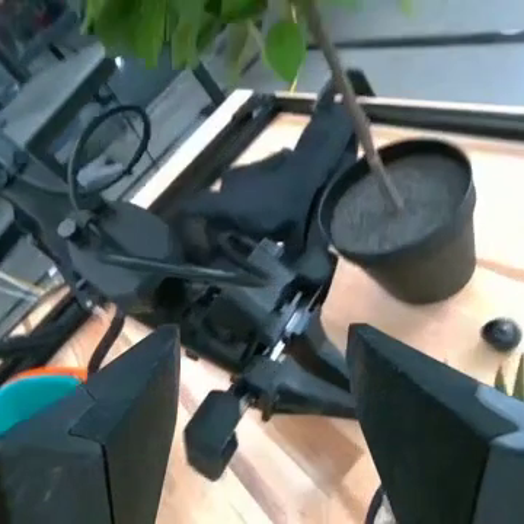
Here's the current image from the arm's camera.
Tell me the gap between the fingertips and the small dark round fruit at 501,334.
12.2 inches.

